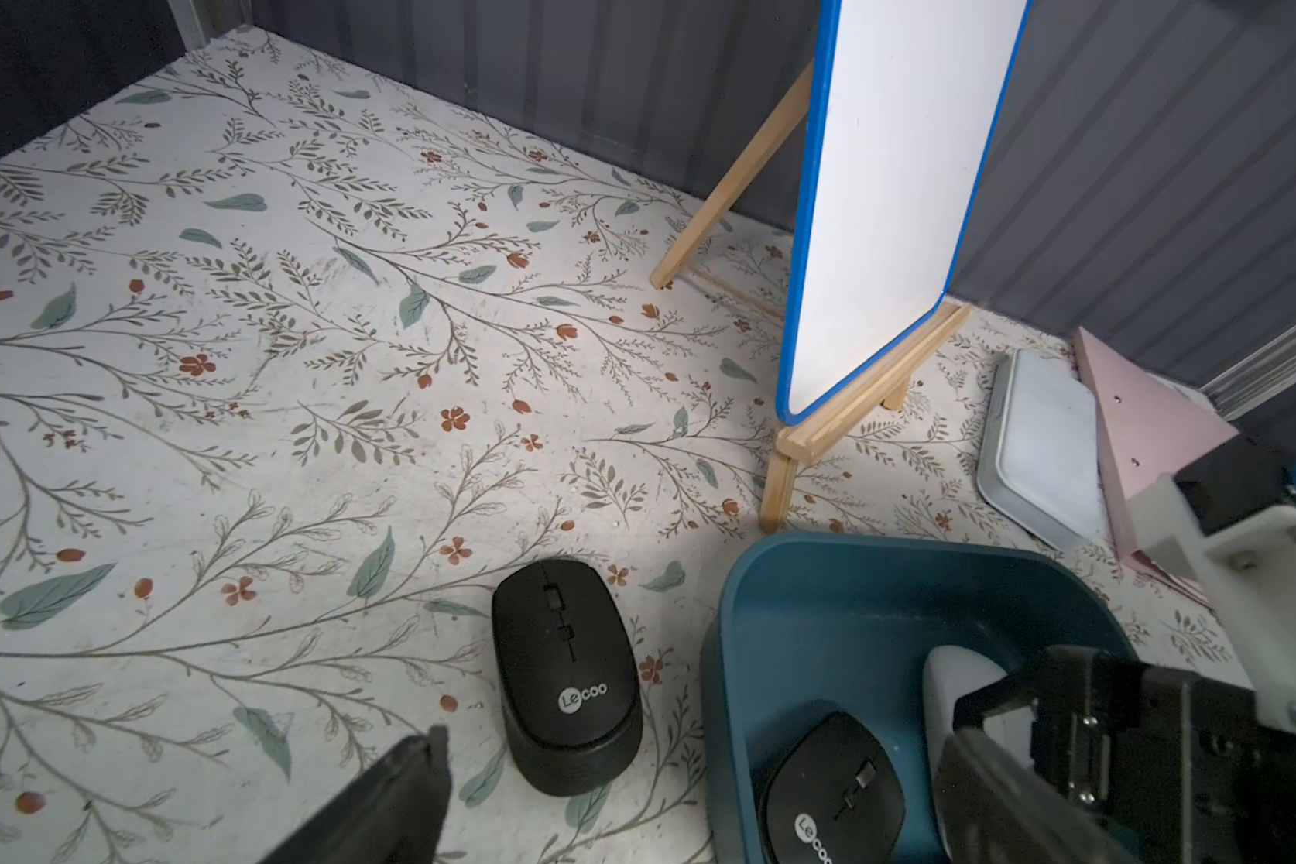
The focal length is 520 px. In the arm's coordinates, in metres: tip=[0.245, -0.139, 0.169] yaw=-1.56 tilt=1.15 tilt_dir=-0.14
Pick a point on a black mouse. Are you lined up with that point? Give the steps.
Black mouse: pixel (564, 675)
Where the gripper would land, going straight down: (566, 833)
Offset right in the image ≈ -0.011 m
Offset up in the image ≈ 0.050 m
Image right, in the arm's axes = (cos(yaw), sin(yaw)) = (cos(-1.56), sin(-1.56)) = (0.011, -1.000)
Image up, in the arm's axes = (-sin(yaw), cos(yaw)) = (1.000, 0.011)
Move = offset right · image right + offset up · image up = -0.011 · (0.011, -1.000) + 0.050 · (1.000, 0.011) = (0.050, 0.012) m
Target = tip + move = (0.245, -0.139) + (0.050, 0.012) = (0.295, -0.127) m
Length of the move = √(0.050² + 0.012²) = 0.051 m
Lined up (within 0.02 m)? 0.051 ≥ 0.02, so no
